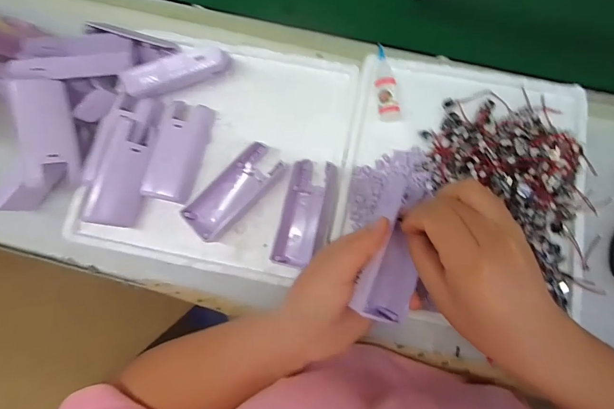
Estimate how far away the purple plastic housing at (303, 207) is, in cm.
35.9
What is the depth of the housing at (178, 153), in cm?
37.3
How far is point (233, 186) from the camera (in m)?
0.35
